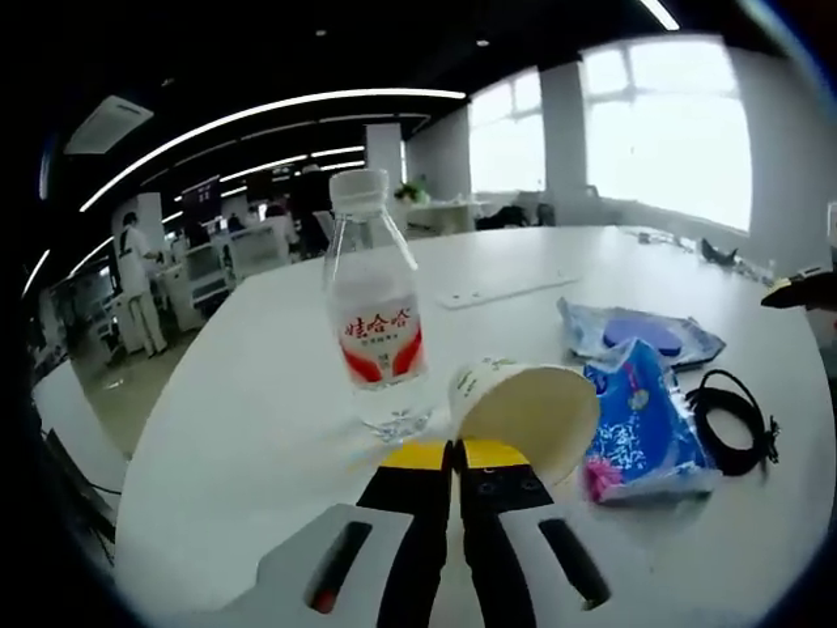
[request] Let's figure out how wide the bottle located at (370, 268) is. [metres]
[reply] 0.046 m
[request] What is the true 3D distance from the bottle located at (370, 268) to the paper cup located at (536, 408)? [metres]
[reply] 0.102 m
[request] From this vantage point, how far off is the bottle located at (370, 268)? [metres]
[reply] 0.132 m
